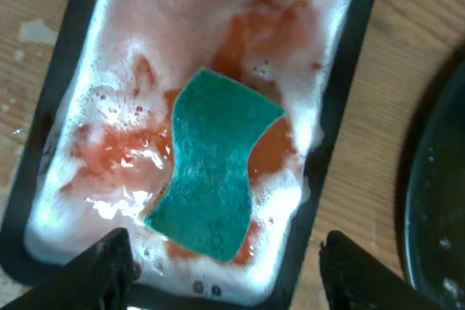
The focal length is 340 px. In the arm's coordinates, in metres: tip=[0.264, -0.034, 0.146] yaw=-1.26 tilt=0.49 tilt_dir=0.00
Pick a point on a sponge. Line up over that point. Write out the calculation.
Sponge: at (208, 174)
Where the gripper would land: (194, 181)
Gap right in the image ≈ 0.009 m
Gap up in the image ≈ 0.005 m
Image right, in the arm's axes = (cos(yaw), sin(yaw)) = (cos(-1.26), sin(-1.26)) = (0.306, -0.952)
Image up, in the arm's axes = (-sin(yaw), cos(yaw)) = (0.952, 0.306)
Move = gap right × image right + gap up × image up = 0.009 × (0.306, -0.952) + 0.005 × (0.952, 0.306) = (0.008, -0.007) m
New position = tip + move = (0.264, -0.034) + (0.008, -0.007) = (0.272, -0.041) m
Distance to move = √(0.008² + (-0.007)²) = 0.011 m
Lined up before moving (within 0.02 m)? 0.011 < 0.02, so yes
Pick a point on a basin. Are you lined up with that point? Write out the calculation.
Basin: at (59, 96)
Where the gripper would land: (194, 181)
Gap right in the image ≈ -0.089 m
Gap up in the image ≈ 0.054 m
Image right, in the arm's axes = (cos(yaw), sin(yaw)) = (cos(-1.26), sin(-1.26)) = (0.306, -0.952)
Image up, in the arm's axes = (-sin(yaw), cos(yaw)) = (0.952, 0.306)
Move = gap right × image right + gap up × image up = -0.089 × (0.306, -0.952) + 0.054 × (0.952, 0.306) = (0.024, 0.101) m
New position = tip + move = (0.264, -0.034) + (0.024, 0.101) = (0.288, 0.067) m
Distance to move = √(0.024² + 0.101²) = 0.104 m
Lined up (within 0.02 m)? 0.104 ≥ 0.02, so no
